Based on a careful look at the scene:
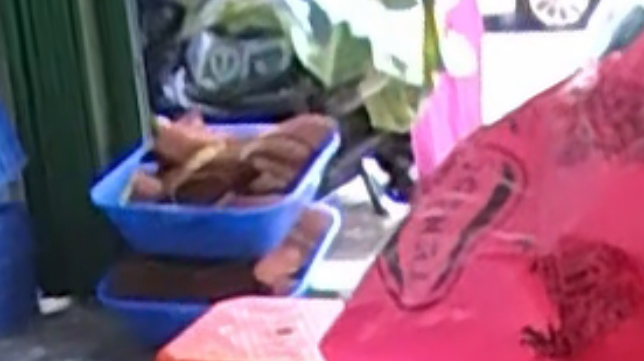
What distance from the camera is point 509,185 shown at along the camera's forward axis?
686mm

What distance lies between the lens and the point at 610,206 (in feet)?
1.968

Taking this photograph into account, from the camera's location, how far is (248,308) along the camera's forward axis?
190.6 cm

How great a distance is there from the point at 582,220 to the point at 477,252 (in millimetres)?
74

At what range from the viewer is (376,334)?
2.312 ft

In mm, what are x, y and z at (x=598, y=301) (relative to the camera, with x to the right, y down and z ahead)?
(126, 56, 620)

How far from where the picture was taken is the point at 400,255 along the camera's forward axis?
2.304ft

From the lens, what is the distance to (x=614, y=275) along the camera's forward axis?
2.007 feet

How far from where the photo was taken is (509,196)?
681 mm

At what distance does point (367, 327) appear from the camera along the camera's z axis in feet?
2.320

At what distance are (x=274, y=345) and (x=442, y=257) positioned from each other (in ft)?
3.991

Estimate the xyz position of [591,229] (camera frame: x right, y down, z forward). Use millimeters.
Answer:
(118, 22, 598)

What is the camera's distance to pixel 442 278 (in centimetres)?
67.9

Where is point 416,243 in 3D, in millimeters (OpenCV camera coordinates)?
(49, 33, 696)

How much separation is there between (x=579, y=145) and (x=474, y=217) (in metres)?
0.070

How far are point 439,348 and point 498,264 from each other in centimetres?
5.9
